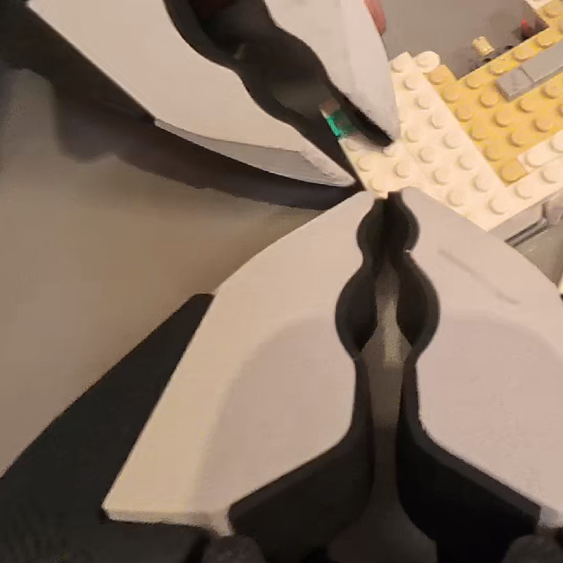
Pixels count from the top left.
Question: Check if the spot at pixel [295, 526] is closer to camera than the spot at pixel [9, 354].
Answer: Yes

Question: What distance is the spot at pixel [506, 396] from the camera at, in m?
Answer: 0.074 m

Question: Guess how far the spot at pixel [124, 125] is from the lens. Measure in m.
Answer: 0.236 m

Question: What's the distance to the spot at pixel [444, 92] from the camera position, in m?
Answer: 0.163 m

